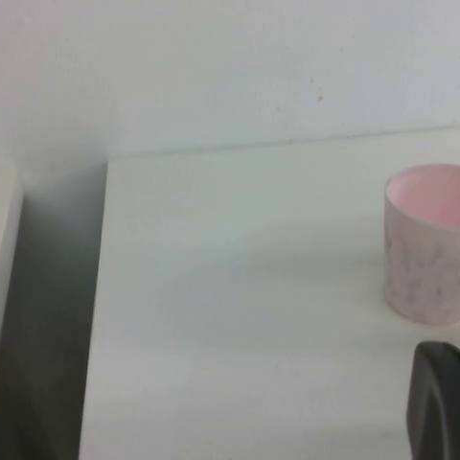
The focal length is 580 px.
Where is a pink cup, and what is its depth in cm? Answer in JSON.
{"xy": [449, 241], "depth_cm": 31.6}
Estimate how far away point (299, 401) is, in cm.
32.3
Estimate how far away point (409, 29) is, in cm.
55.8
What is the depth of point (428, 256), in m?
0.328
